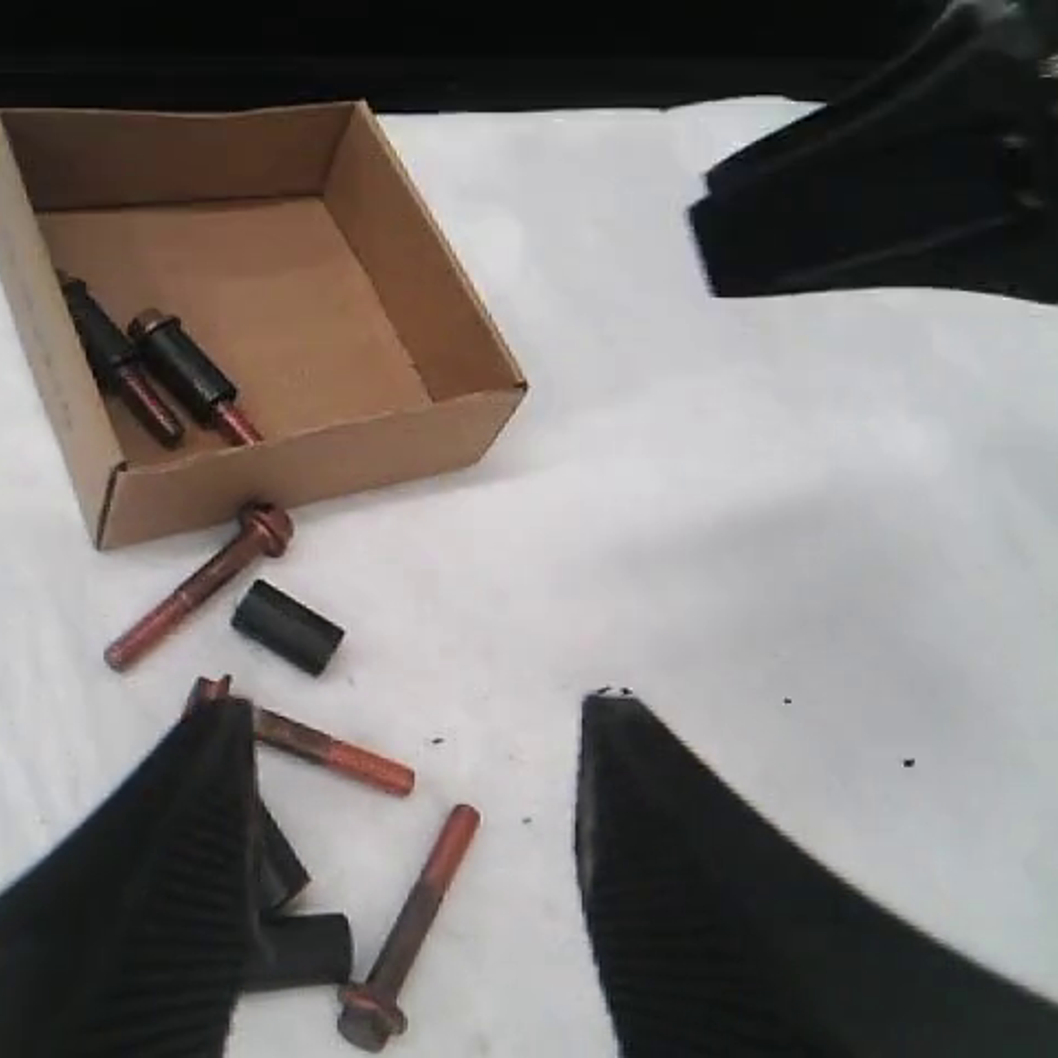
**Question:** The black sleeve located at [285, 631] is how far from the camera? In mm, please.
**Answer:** around 342 millimeters

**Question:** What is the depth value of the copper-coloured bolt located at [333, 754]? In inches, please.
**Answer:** around 13 inches

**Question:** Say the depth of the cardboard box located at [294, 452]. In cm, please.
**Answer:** around 35 centimeters

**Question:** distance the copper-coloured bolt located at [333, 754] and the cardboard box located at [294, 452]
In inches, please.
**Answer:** around 4 inches

